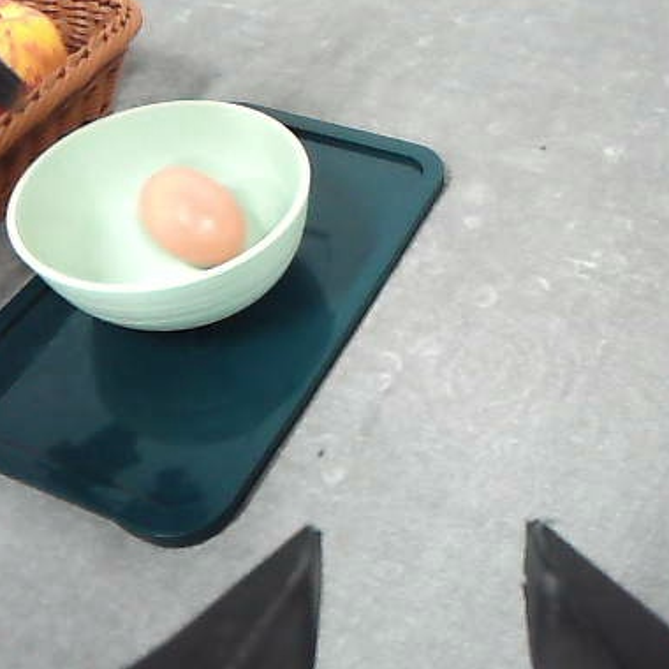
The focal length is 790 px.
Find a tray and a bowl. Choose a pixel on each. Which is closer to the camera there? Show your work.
Tray: pixel (152, 430), depth ≈ 35.1 cm
Bowl: pixel (74, 227), depth ≈ 38.7 cm
Comparison: 35.1 < 38.7
Answer: tray
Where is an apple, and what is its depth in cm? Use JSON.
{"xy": [11, 27], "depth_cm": 43.1}
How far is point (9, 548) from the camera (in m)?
0.321
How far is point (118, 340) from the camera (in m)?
0.384
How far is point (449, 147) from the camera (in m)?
0.477
